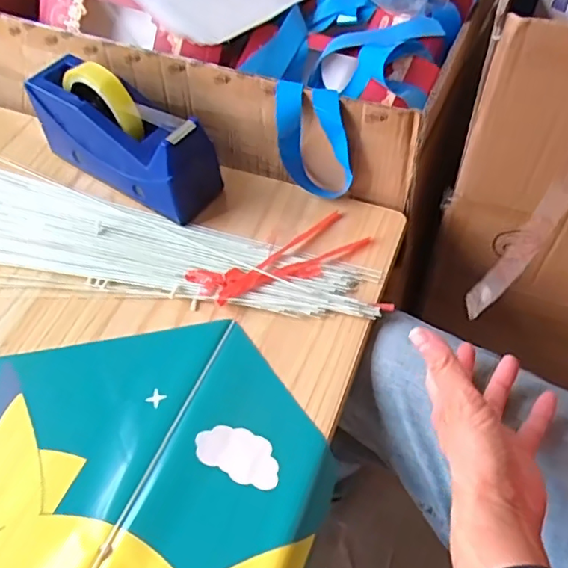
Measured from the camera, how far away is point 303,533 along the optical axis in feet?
1.349

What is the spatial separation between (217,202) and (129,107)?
5.19 inches

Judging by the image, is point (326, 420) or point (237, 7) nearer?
point (326, 420)

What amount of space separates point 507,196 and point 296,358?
10.39 inches

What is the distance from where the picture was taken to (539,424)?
1.327 ft

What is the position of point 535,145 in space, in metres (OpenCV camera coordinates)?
(0.222, -0.122, 0.495)

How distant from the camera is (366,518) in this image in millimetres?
885

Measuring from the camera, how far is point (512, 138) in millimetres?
500

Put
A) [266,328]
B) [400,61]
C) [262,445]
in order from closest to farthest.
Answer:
[262,445] → [266,328] → [400,61]

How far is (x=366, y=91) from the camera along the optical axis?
56.1cm

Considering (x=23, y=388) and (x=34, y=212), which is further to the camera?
(x=34, y=212)

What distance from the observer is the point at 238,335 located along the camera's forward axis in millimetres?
501

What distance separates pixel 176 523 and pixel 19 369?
0.200m

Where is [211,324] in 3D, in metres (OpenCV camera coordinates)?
(-0.066, 0.037, 0.507)

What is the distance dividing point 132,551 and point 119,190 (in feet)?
1.202

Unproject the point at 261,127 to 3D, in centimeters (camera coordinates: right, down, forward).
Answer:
(-2.4, -16.7, 59.9)

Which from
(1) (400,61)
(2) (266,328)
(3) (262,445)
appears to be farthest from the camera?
(1) (400,61)

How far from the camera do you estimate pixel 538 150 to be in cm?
49.9

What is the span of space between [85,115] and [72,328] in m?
0.208

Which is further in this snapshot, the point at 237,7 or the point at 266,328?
the point at 237,7

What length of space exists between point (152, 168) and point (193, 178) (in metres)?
0.040

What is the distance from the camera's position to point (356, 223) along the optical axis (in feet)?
1.879

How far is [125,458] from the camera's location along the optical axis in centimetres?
44.2
